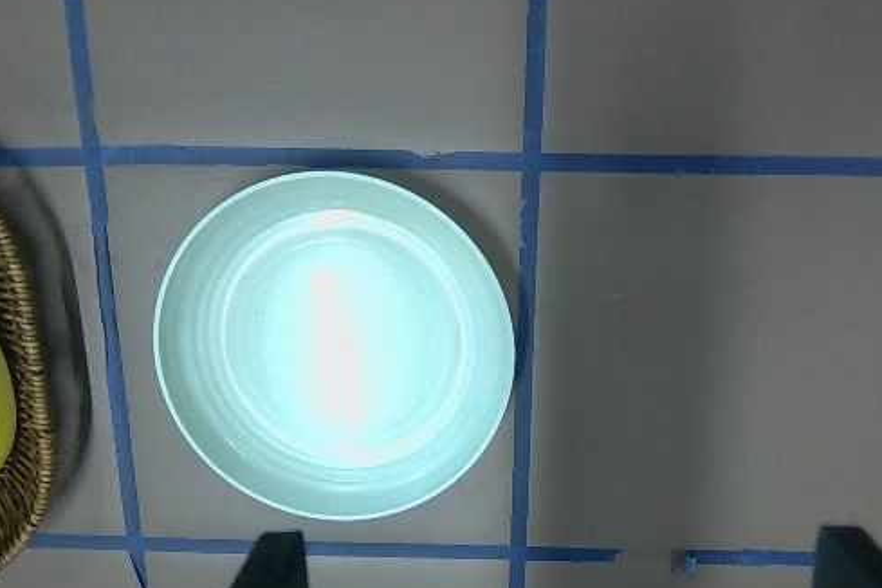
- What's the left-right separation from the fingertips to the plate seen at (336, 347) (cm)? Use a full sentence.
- The off-center distance of the plate seen at (336, 347) from the gripper centerline is 11.0 cm left.
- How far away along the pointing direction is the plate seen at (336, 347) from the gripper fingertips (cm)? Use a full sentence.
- Ignoring sideways offset, the plate seen at (336, 347) is ahead of the fingertips along the tool axis by 31.6 cm.
